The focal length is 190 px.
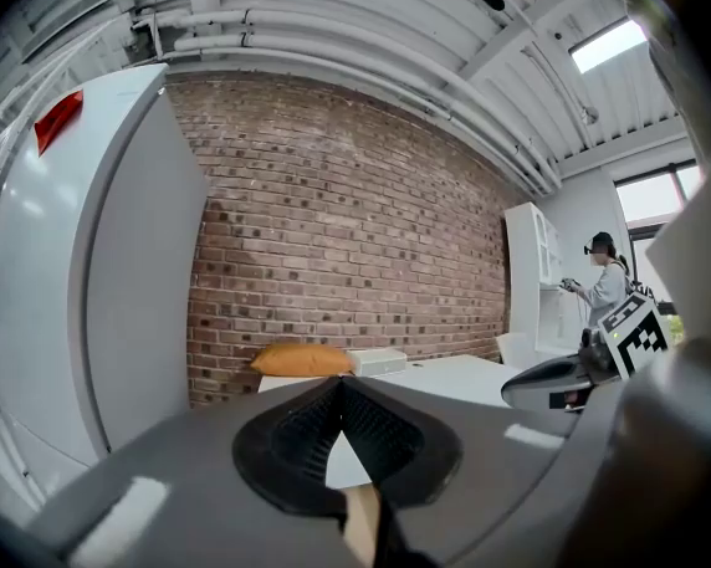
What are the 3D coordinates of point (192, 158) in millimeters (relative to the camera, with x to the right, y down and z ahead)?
(-536, -425, 427)

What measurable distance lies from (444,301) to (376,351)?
574mm

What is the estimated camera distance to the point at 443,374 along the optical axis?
0.81 meters

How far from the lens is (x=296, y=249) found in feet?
2.71

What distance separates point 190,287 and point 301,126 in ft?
3.40

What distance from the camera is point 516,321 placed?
130.5cm

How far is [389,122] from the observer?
111.5 centimetres

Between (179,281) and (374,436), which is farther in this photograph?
(179,281)

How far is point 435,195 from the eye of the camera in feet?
3.89

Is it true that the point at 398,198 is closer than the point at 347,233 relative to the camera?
No

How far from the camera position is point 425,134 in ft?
4.08

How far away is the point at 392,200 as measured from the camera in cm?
104.2

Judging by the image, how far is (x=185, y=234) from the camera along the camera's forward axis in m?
0.51

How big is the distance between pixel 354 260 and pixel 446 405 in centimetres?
87.9

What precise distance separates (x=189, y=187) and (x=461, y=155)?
6.439 feet

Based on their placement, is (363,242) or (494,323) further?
(494,323)

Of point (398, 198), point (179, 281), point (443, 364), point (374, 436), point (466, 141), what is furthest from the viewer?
point (466, 141)

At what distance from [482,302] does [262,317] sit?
58.53 inches

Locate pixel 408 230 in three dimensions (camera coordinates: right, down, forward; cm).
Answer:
(31.1, -31.3, 106.8)

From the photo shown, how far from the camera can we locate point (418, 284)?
1069mm

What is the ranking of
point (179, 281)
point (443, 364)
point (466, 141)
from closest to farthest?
point (179, 281) → point (443, 364) → point (466, 141)

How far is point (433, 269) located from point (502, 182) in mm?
1641

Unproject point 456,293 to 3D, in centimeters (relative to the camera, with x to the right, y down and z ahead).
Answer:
(68.1, 6.5, 119.2)
